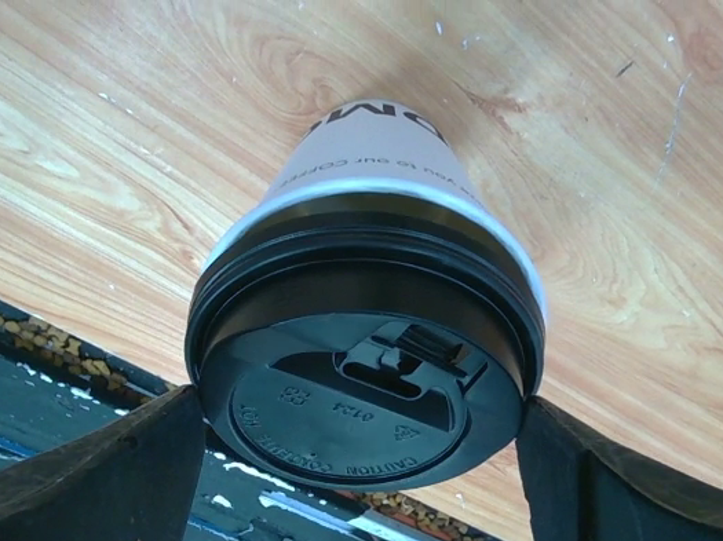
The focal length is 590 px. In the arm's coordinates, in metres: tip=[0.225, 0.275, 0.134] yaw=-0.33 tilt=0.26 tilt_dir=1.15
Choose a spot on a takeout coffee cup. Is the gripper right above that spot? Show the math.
Takeout coffee cup: pixel (362, 358)
Where the gripper would land: (358, 398)
Error right in the image ~ 0.002 m
Error up in the image ~ 0.021 m
Image right, in the arm's axes = (cos(yaw), sin(yaw)) = (cos(-0.33), sin(-0.33)) = (0.946, -0.324)
Image up, in the arm's axes = (-sin(yaw), cos(yaw)) = (0.324, 0.946)
Move = error right * image right + error up * image up = 0.002 * (0.946, -0.324) + 0.021 * (0.324, 0.946) = (0.009, 0.019) m
Target = tip + move = (0.225, 0.275) + (0.009, 0.019) = (0.234, 0.294) m
Distance to move = sqrt(0.009**2 + 0.019**2) = 0.021 m
Lined up (within 0.02 m)? 0.021 >= 0.02, so no
